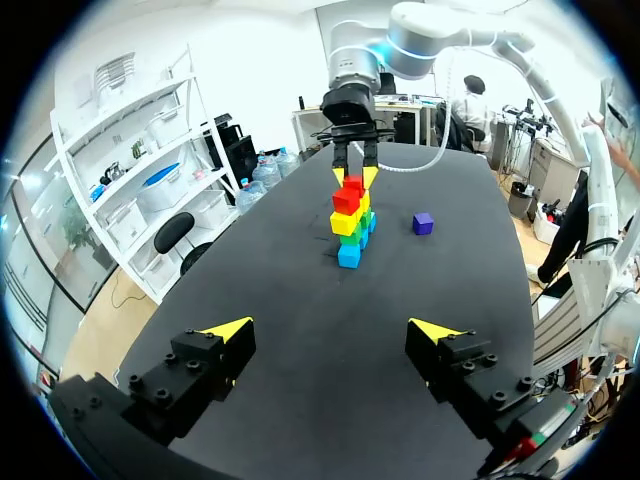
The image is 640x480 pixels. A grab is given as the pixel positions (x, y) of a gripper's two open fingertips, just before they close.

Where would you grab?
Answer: [[327, 200], [374, 205]]

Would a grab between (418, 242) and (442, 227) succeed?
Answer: No

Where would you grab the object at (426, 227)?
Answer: [[409, 229], [433, 225]]

